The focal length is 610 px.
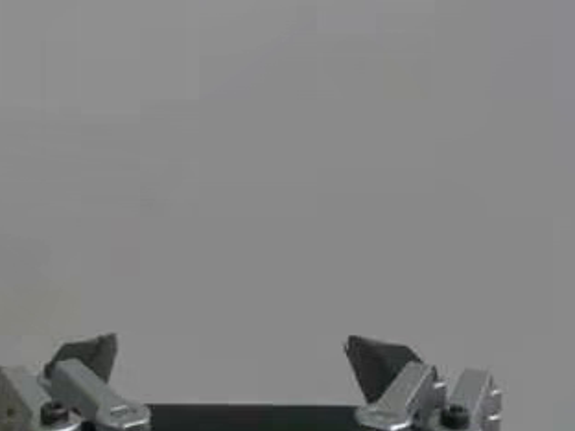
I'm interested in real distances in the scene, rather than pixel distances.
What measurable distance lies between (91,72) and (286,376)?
0.33 meters

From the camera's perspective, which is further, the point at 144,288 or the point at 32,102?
the point at 32,102

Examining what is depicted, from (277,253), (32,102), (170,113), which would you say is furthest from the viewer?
(32,102)

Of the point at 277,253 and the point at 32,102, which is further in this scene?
the point at 32,102

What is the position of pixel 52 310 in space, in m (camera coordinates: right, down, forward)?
(-0.215, 0.087, 0.530)

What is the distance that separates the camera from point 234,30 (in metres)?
0.52

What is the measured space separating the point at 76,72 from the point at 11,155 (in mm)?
106

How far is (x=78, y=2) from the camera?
0.58 meters

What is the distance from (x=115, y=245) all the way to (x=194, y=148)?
0.366 ft

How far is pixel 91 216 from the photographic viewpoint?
0.53m

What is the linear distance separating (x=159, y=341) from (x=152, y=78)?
0.23 metres

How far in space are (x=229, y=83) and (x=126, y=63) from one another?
11.2 cm

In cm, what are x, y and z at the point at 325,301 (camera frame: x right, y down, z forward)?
(2.7, 6.4, 46.3)

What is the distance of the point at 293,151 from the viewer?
0.48m

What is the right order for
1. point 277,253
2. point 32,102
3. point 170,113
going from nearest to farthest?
point 277,253 → point 170,113 → point 32,102

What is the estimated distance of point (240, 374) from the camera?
0.47 metres

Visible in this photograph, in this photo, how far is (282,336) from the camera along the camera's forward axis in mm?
464

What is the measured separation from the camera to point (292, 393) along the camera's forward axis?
45.9 centimetres

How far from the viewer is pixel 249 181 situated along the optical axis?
49.1 cm

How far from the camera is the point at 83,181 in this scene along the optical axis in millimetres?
541

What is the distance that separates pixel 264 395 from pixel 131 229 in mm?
180

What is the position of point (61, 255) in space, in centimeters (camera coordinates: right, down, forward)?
(-20.9, 3.7, 53.6)
